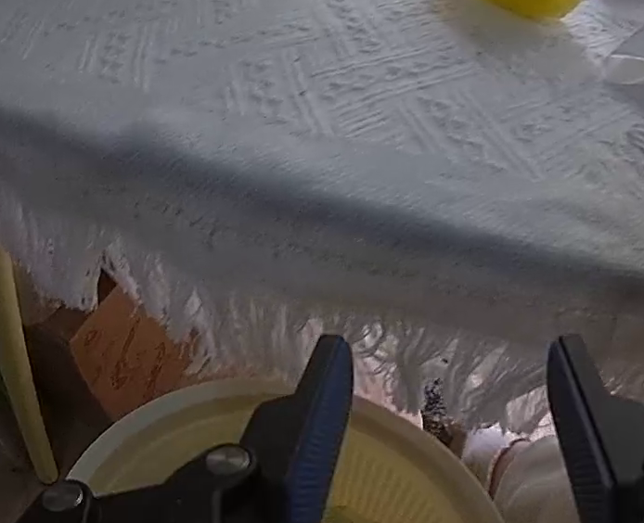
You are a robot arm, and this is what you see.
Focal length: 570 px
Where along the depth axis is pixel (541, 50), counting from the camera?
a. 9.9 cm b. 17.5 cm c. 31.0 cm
c. 31.0 cm
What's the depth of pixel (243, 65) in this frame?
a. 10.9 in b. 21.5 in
a. 10.9 in
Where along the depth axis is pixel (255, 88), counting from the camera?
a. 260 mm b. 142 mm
a. 260 mm
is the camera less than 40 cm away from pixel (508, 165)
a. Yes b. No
a. Yes
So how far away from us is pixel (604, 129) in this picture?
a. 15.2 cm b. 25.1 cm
b. 25.1 cm
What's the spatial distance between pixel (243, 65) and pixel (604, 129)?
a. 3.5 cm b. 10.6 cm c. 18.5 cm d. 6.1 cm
c. 18.5 cm
